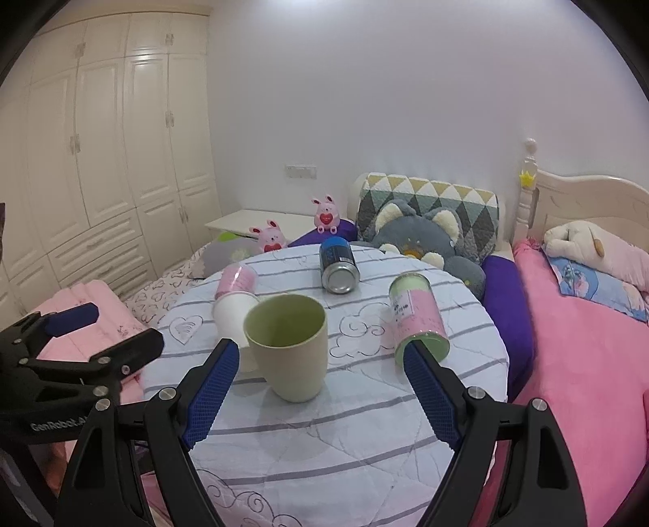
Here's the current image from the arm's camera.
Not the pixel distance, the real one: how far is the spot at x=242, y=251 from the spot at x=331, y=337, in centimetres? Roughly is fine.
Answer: They're about 106 centimetres apart.
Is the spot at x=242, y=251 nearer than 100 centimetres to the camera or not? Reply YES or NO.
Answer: NO
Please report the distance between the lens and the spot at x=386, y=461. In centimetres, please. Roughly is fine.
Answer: Somewhere near 18 centimetres.
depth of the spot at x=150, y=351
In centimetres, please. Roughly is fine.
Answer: The spot at x=150, y=351 sits about 12 centimetres away.
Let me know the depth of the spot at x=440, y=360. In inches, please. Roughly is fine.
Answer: Approximately 10 inches.
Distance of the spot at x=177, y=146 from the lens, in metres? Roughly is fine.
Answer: Roughly 1.56 metres from the viewpoint.
